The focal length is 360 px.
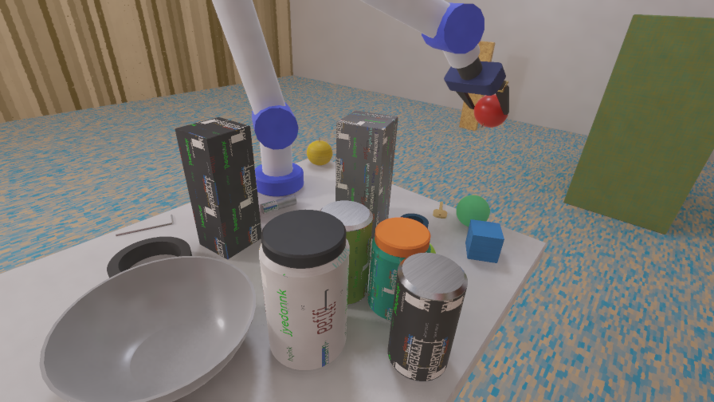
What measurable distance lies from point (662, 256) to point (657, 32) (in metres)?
0.98

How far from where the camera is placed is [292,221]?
1.143 feet

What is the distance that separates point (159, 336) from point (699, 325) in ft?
5.56

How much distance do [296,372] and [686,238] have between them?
2.17 m

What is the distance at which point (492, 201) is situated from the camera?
199.8 cm

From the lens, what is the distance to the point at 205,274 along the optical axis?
1.434 ft

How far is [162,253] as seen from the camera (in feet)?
1.74

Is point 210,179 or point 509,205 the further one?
point 509,205

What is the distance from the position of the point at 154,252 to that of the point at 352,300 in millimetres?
307

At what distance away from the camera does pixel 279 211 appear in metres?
0.65

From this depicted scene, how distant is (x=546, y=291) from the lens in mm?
1377

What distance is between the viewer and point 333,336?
36.2 centimetres

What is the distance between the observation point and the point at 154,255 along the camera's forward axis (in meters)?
0.53

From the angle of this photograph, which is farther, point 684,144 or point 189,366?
point 684,144

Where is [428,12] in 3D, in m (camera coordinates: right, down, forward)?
(0.118, -0.312, 0.589)

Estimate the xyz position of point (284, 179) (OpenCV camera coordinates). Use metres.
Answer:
(-0.141, -0.041, 0.689)

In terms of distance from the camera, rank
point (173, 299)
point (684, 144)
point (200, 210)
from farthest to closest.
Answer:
point (684, 144) → point (200, 210) → point (173, 299)
